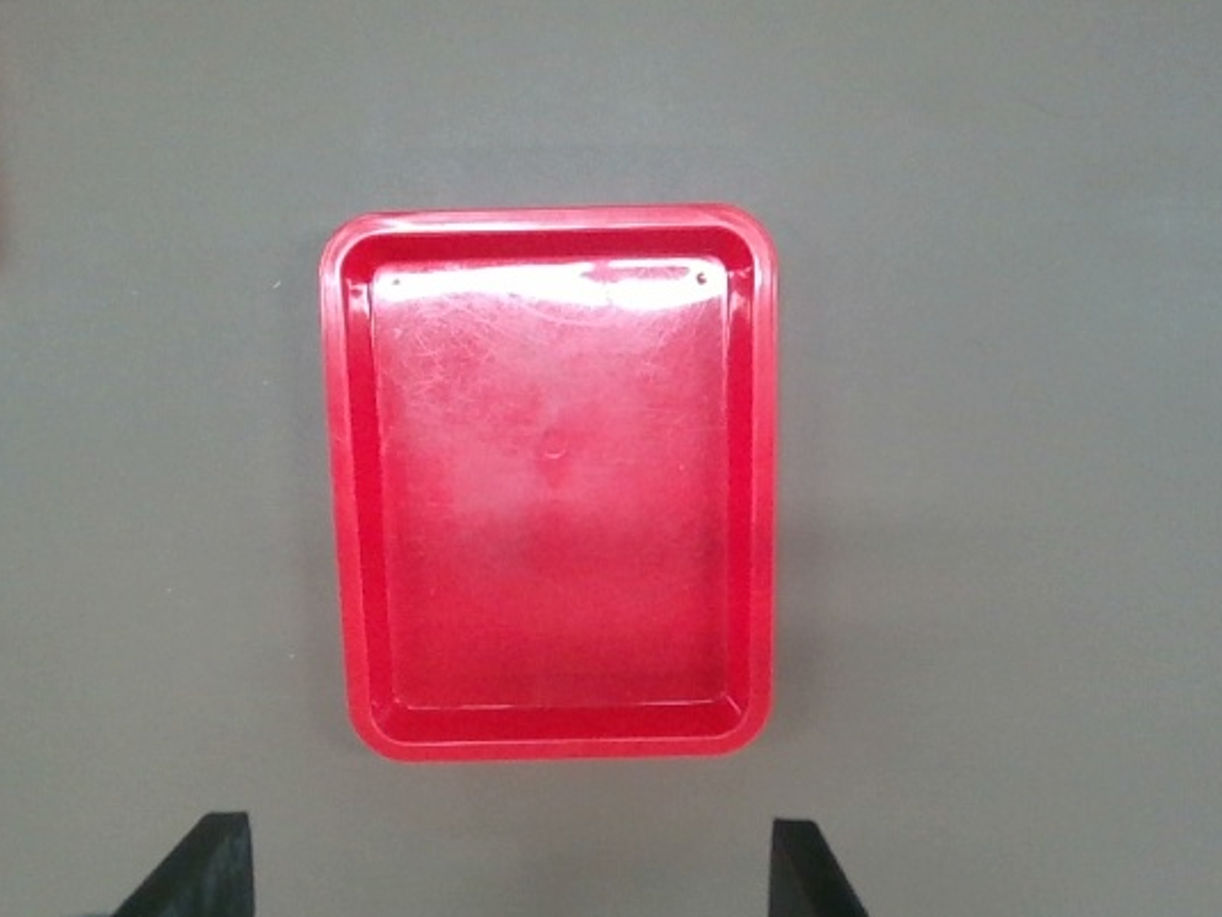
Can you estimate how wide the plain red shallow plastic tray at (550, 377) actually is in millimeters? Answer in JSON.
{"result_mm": 261}
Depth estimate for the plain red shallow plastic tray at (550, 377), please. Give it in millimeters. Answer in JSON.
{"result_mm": 546}
